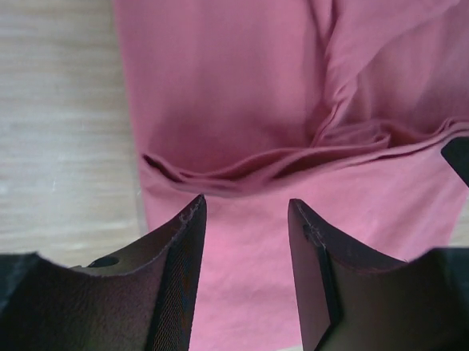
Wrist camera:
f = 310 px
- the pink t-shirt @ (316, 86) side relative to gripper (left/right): Right.
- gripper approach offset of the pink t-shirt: 68 mm.
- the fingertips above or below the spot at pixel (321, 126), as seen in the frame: Below.
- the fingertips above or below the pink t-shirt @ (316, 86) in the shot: Below.
